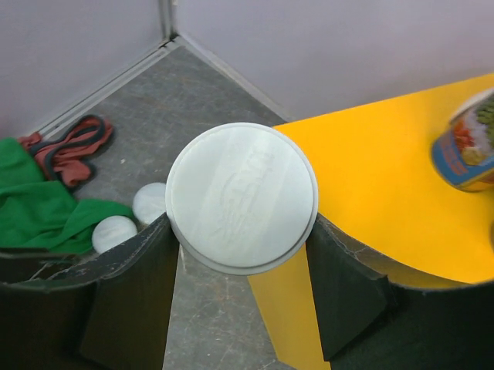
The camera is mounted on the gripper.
Confirm or deny: the white lid near (241, 198) is wider than 5 cm.
A: No B: Yes
B
Can you measure the white lid near (241, 198) to the green cloth near (42, 216)?
A: 52.5 cm B: 33.1 cm
A
Is it the white lid near (241, 198) or the green cloth near (42, 216) that's farther from the camera?
A: the white lid B: the green cloth
B
